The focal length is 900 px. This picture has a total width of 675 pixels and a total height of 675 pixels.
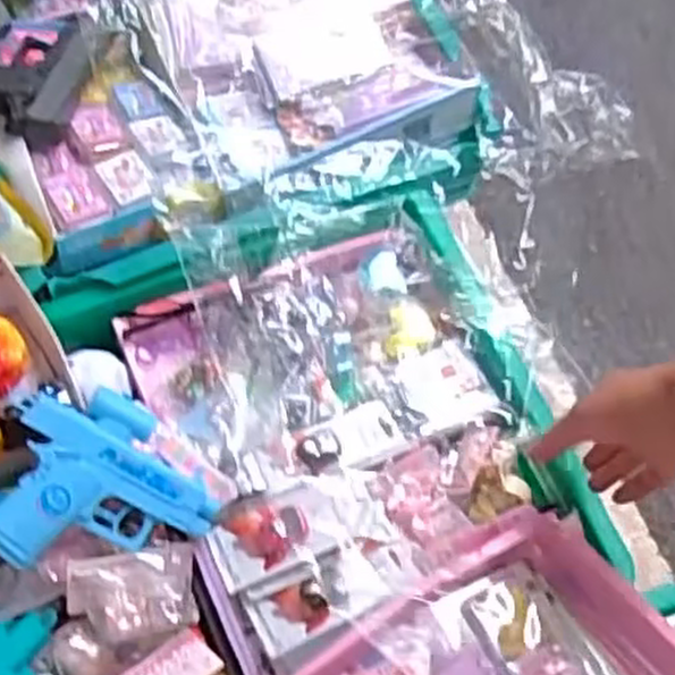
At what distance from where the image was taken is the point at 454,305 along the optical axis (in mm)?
666

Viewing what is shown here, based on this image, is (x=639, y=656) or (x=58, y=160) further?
(x=58, y=160)

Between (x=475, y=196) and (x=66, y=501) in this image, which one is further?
(x=475, y=196)

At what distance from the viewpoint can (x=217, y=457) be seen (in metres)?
0.665

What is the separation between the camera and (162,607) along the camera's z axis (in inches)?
23.04

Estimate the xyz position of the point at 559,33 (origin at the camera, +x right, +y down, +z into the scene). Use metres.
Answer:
(0.296, -0.397, 1.327)

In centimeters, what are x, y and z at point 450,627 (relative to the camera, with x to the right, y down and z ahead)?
(7.8, 19.8, 59.4)

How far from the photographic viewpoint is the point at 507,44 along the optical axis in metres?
0.831

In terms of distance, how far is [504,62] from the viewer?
2.646ft

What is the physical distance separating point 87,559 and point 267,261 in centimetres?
28.0

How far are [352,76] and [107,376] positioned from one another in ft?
1.100

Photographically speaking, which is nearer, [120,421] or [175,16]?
[120,421]

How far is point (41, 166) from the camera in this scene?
732 mm

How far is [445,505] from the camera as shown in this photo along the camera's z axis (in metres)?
0.681

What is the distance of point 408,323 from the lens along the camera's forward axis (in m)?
0.778

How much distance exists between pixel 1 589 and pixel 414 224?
427 mm

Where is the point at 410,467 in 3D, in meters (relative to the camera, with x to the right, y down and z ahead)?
(0.056, 0.101, 0.687)

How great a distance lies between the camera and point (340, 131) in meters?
0.769

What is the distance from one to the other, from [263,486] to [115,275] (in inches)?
7.85

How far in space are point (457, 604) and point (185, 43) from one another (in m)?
0.515

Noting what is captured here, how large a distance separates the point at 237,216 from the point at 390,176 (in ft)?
0.441
